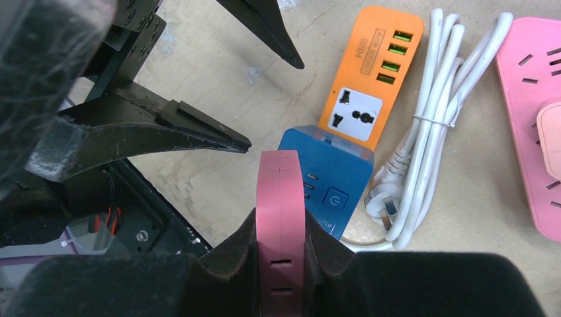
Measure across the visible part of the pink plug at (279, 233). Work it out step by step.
Actual size ≈ 1.6 cm
Edges: (256, 233), (305, 233)
Apparent size = 305 - 256 = 49 px
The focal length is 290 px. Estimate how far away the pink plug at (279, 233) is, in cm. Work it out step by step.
Depth = focal length × actual size / apparent size = 290 × 1.6 / 49 = 9.5 cm
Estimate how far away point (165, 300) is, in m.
0.03
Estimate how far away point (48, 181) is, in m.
0.29
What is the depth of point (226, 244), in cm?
9.0
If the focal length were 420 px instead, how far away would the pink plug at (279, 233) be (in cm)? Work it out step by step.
Depth = focal length × actual size / apparent size = 420 × 1.6 / 49 = 13.7 cm
